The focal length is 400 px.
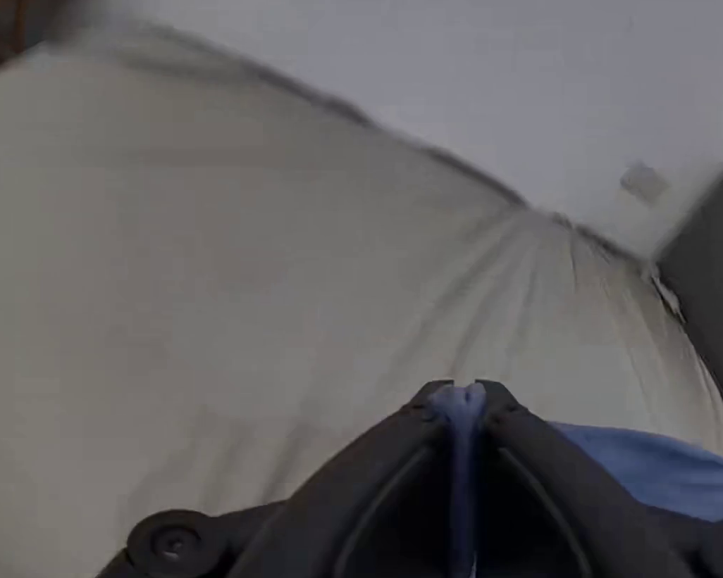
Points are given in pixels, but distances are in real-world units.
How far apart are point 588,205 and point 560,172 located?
16.3 centimetres

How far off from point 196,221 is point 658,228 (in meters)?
1.380

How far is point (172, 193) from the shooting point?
2.057 feet

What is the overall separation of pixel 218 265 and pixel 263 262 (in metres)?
0.069

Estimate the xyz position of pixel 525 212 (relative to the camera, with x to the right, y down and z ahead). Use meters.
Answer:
(0.491, -0.226, 1.119)

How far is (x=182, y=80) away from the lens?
2.863 feet

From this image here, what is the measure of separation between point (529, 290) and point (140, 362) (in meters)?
0.738

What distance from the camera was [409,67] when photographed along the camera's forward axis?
96.7 centimetres

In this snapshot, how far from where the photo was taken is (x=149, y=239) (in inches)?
21.70

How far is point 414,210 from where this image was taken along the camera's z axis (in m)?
0.879

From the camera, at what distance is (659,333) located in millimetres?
895

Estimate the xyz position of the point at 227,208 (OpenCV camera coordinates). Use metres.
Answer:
(-0.231, -0.128, 0.659)

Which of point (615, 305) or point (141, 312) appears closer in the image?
point (141, 312)

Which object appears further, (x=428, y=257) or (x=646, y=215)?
(x=646, y=215)

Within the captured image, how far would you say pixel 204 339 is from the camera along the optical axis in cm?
48.9

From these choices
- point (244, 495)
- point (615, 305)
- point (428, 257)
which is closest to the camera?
point (244, 495)

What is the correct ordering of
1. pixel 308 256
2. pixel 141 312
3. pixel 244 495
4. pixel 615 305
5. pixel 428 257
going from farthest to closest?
pixel 615 305, pixel 428 257, pixel 308 256, pixel 141 312, pixel 244 495

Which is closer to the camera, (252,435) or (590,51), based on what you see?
(252,435)

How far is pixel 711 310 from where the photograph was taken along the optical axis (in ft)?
2.876

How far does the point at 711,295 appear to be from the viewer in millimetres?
889

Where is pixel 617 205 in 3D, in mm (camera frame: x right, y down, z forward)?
(826, -252, 1093)

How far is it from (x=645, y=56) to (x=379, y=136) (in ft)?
2.676

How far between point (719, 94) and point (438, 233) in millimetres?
1007
